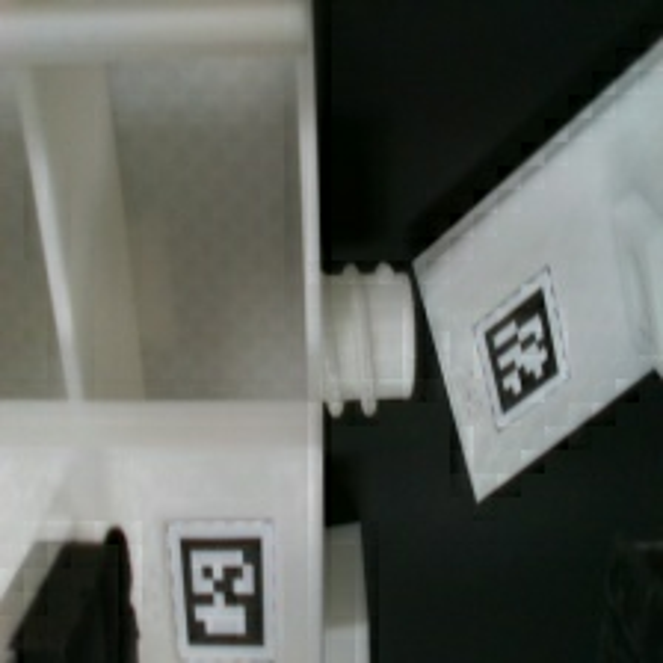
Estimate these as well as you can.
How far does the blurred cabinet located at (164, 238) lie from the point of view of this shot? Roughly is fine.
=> around 153mm
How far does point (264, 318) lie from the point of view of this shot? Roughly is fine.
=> around 161mm
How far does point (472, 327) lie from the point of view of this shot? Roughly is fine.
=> around 154mm
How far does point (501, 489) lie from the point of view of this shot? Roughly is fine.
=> around 184mm
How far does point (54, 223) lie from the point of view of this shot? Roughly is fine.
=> around 109mm
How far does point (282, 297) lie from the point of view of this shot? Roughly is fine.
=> around 160mm
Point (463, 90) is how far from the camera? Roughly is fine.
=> around 147mm
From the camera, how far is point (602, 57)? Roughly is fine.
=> around 147mm
